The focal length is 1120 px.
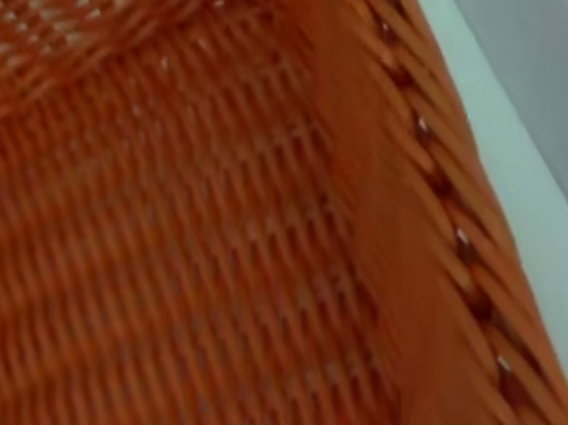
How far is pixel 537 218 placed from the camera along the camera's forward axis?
39.4 cm

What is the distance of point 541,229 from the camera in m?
0.39

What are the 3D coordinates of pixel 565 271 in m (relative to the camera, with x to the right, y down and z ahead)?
(0.096, 0.020, 0.383)

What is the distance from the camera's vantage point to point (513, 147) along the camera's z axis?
409mm

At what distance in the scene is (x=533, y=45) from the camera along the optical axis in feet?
1.28

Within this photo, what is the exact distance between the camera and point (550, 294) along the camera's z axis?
37.9 cm

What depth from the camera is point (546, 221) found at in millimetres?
392

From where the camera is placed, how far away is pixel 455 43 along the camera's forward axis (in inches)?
17.13

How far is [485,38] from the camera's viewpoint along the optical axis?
42.6cm
